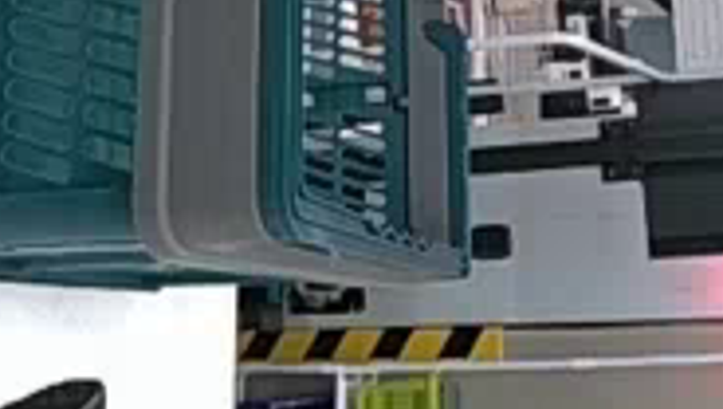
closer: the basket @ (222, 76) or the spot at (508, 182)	the basket @ (222, 76)
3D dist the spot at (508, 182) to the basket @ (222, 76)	2.0 meters
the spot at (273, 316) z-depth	2.5 meters
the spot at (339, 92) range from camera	0.6 meters
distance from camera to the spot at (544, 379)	2.2 meters
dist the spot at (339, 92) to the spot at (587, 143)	1.0 meters
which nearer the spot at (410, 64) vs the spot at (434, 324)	the spot at (410, 64)
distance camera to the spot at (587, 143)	1.5 meters
